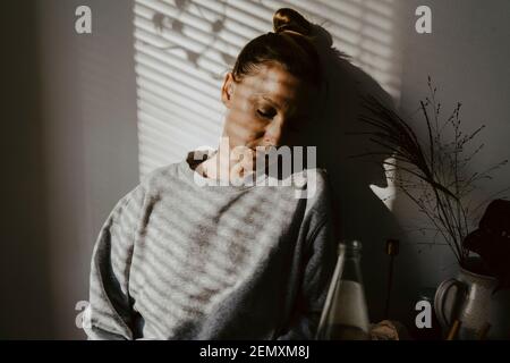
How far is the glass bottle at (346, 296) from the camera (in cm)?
95.8
